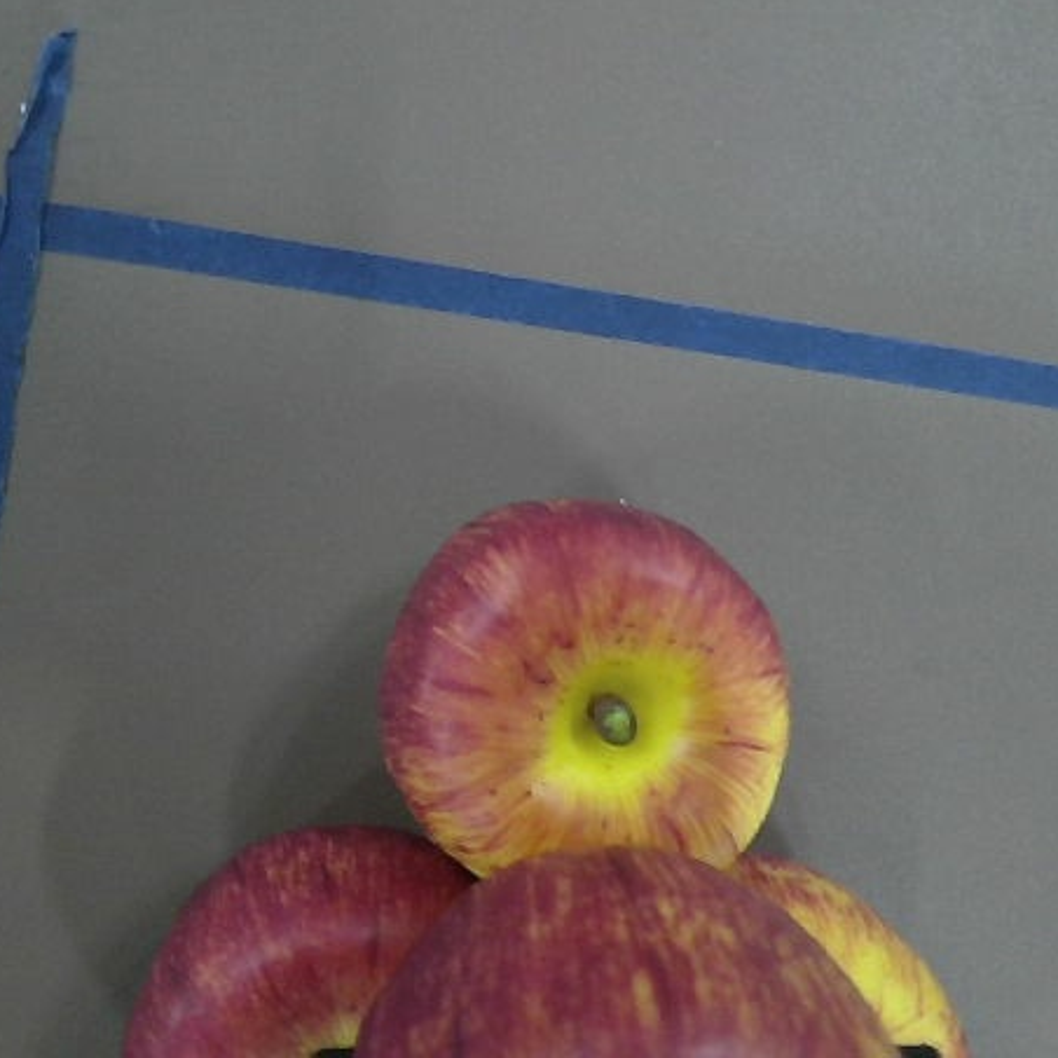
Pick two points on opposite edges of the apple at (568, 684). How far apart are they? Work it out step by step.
Physical span ≈ 6.4 cm
Edge pixels: (383, 692), (787, 676)
Span in pixels = sqrt((787 - 383)^2 + (692 - 676)^2) = 404 px
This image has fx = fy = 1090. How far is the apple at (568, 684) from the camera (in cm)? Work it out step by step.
Distance from the camera = focal length * physical span / span in pixels = 1090 * 6.4 / 404 = 17.3 cm
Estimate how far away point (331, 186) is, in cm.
22.2
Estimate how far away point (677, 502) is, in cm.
22.8
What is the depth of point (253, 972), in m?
0.163
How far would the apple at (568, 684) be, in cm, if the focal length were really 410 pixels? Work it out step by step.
Distance from the camera = focal length * physical span / span in pixels = 410 * 6.4 / 404 = 6.5 cm
